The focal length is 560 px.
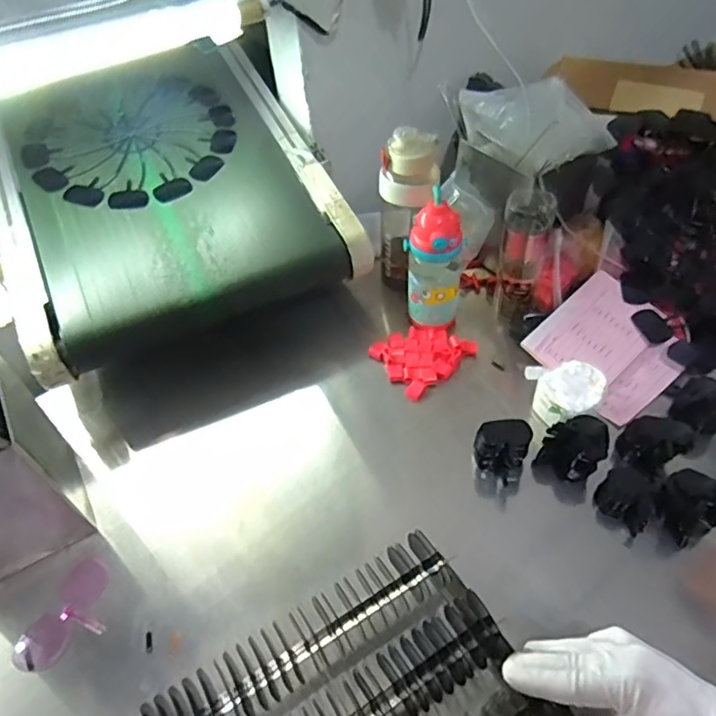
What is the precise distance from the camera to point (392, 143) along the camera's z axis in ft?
2.46

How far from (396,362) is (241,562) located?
345 mm

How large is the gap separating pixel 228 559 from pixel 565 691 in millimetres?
373

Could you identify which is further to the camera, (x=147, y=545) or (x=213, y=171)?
(x=213, y=171)

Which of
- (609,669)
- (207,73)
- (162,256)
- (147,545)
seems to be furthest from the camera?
(207,73)

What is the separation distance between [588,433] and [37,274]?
0.75 m

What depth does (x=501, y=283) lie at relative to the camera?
842 millimetres

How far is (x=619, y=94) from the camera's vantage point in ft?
3.14

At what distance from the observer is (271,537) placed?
654 millimetres

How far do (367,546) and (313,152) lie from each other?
24.38 inches

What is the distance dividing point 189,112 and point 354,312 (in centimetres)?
43.7

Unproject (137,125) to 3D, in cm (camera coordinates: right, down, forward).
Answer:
(-36.3, -38.3, 91.7)

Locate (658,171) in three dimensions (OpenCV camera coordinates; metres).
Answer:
(0.486, -0.302, 0.900)

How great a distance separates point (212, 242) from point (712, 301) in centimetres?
72.4

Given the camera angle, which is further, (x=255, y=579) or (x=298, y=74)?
(x=298, y=74)

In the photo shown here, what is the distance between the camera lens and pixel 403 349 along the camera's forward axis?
829 mm

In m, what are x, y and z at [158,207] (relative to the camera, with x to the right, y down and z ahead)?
(-0.300, -0.228, 0.840)

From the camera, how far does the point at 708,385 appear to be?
0.71 m

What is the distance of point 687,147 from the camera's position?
36.79 inches

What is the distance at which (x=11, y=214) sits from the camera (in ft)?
2.67

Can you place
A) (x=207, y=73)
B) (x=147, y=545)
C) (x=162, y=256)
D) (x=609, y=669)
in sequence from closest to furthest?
(x=609, y=669) → (x=147, y=545) → (x=162, y=256) → (x=207, y=73)

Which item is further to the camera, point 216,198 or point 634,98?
point 634,98

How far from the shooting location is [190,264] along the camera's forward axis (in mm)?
785
